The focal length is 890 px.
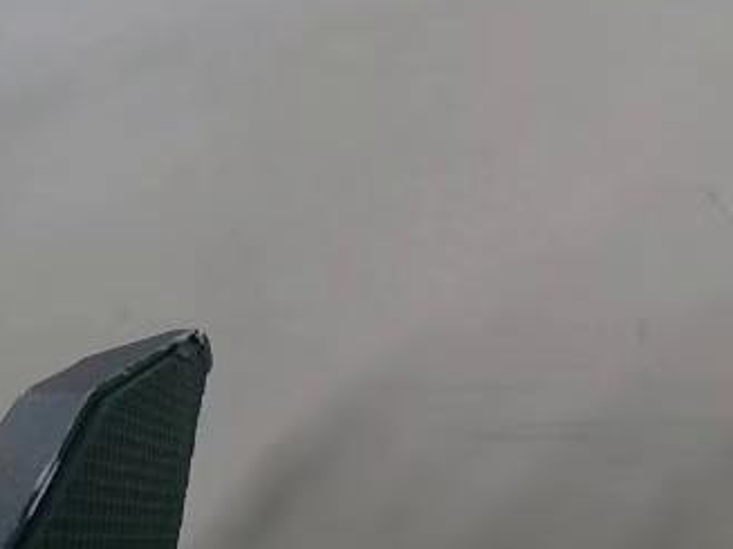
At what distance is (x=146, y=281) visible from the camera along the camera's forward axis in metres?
0.171

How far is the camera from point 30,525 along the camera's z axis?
0.063 metres

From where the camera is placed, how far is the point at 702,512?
4.91 inches

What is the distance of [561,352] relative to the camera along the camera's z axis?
15.0 cm

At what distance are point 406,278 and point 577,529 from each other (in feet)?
0.188

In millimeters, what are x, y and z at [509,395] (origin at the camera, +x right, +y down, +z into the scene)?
(24, 20, 145)

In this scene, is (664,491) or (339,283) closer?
(664,491)

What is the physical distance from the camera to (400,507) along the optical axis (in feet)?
0.438

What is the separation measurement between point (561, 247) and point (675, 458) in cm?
4.8

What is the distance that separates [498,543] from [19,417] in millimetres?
76

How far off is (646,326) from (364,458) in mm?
54

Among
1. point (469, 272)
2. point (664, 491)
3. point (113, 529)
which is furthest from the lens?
point (469, 272)

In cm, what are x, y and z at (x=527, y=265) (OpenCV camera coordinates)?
(3.0, -0.2, 16.4)

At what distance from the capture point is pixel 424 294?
0.162 m

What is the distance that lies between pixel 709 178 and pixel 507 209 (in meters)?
0.043

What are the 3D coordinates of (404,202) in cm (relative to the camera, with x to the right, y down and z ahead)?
(0.8, -1.4, 17.8)

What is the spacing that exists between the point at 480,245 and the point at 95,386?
10.2 cm

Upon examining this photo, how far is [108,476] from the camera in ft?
0.245

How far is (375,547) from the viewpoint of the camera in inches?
5.07

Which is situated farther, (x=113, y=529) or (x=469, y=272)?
(x=469, y=272)

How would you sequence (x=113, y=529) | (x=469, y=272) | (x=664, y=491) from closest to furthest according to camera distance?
(x=113, y=529) → (x=664, y=491) → (x=469, y=272)

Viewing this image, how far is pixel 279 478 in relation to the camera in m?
0.138
